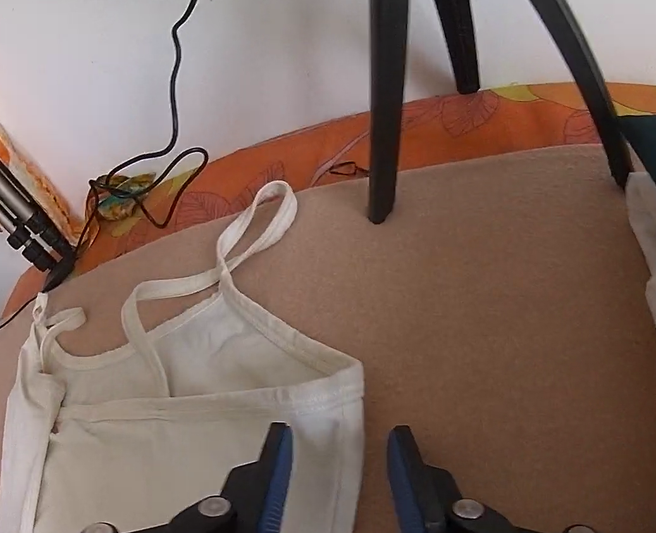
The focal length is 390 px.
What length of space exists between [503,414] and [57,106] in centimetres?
38.4

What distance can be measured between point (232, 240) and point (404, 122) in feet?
0.41

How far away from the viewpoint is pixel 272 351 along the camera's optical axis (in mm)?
155

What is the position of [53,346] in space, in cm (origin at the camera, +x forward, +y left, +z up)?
(25.1, 22.1, -5.4)

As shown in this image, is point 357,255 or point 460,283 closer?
point 460,283

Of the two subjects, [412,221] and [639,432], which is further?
[412,221]

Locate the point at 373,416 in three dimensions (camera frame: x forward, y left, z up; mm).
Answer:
(123, -15, -49)

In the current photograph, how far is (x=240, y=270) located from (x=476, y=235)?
0.384 ft

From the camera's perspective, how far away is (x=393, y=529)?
96 millimetres

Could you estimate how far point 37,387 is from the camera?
0.21 m

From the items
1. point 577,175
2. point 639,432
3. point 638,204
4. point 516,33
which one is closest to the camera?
point 639,432

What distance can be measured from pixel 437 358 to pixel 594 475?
0.07 metres

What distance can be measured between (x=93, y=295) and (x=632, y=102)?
403 millimetres

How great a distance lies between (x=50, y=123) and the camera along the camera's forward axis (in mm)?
277

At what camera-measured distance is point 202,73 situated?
0.814 feet

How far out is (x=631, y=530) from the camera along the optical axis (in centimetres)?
6.4

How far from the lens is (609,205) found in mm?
133

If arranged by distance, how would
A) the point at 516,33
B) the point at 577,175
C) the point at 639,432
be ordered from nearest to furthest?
the point at 639,432 → the point at 577,175 → the point at 516,33

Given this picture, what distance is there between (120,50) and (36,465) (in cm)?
29.3

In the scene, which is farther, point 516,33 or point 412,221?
point 516,33

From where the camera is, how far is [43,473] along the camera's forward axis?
0.17 meters

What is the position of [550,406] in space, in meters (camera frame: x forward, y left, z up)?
(0.099, -0.068, -0.040)

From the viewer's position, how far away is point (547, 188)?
15.2 cm
